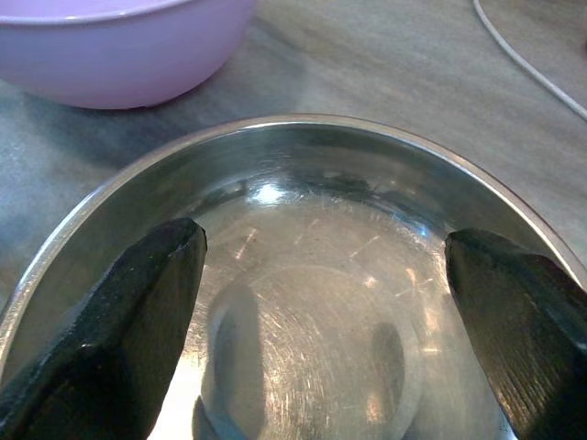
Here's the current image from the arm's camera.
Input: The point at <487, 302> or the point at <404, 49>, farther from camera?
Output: The point at <404, 49>.
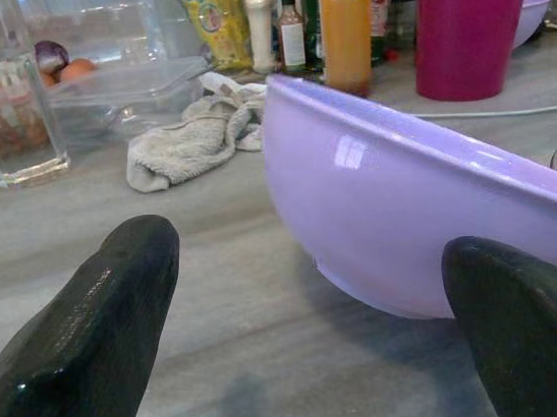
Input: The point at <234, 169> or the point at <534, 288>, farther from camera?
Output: The point at <234, 169>.
